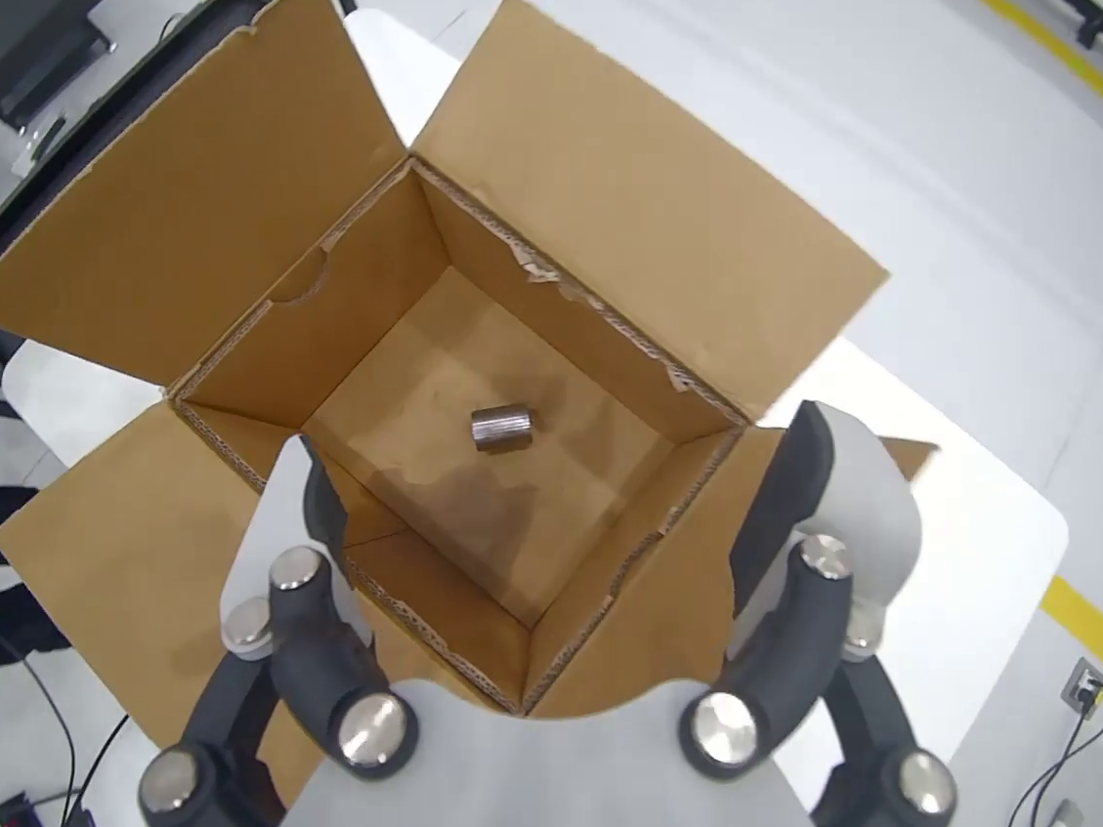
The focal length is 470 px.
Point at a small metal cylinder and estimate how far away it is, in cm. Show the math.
Location: (502, 431)
Opposite edges: (471, 434), (534, 424)
Span in pixels = sqrt((534 - 471)^2 + (434 - 424)^2) = 64 px
True span ≈ 5.6 cm
Depth = focal length * true span / span in pixels = 470 * 5.6 / 64 = 41.1 cm
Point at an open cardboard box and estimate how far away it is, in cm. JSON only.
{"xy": [646, 195], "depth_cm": 29.4}
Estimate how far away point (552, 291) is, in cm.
34.2
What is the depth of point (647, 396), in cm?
39.3
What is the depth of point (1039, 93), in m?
1.354
